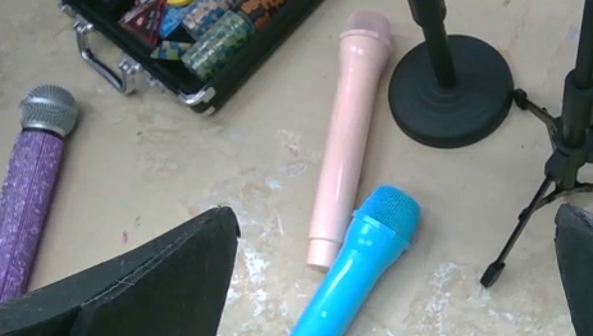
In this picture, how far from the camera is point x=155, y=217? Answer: 53.9 cm
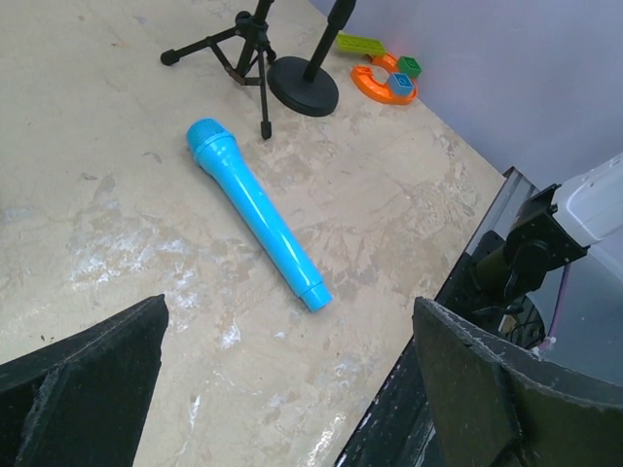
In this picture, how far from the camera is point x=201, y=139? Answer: 43.2 cm
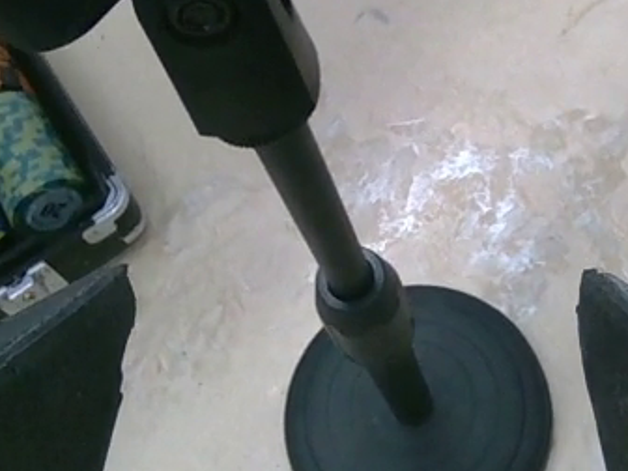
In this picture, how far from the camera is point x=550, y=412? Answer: 31.9 cm
